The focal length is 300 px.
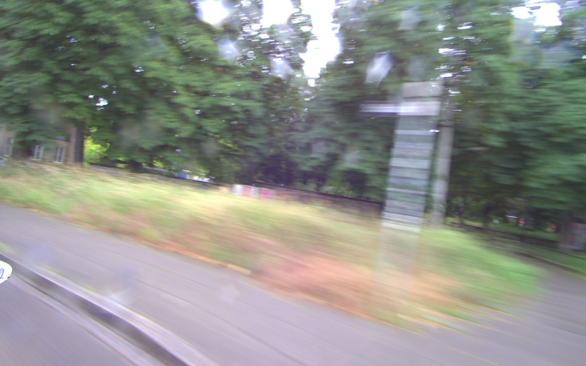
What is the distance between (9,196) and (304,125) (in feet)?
33.2

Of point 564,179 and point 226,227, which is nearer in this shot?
point 226,227

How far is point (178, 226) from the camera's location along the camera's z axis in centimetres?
609

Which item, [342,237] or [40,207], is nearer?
[342,237]

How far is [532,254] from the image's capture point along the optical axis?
1410 centimetres

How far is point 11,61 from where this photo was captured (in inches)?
379

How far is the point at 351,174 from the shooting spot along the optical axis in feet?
87.7

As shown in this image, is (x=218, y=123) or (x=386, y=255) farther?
(x=218, y=123)

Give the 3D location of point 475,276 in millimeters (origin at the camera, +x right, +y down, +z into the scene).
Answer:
(3435, 1554, 5693)

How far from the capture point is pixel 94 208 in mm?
7203

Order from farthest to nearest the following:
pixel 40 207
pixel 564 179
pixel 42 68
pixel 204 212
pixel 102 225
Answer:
pixel 564 179 > pixel 42 68 > pixel 40 207 > pixel 102 225 > pixel 204 212

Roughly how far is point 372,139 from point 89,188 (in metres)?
9.20

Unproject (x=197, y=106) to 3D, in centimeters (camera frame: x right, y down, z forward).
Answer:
(-428, -360, 1337)

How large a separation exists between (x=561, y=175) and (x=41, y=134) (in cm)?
2028

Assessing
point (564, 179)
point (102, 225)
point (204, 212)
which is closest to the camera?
point (204, 212)

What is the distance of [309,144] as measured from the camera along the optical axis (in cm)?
1249

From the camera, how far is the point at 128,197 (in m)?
6.63

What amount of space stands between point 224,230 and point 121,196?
3.39m

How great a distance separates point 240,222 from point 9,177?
12.6 meters

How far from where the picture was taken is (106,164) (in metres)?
26.7

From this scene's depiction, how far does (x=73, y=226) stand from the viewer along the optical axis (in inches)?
267

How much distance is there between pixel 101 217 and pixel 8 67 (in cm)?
752

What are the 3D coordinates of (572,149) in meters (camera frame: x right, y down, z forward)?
(12.27, -1.75, 13.30)
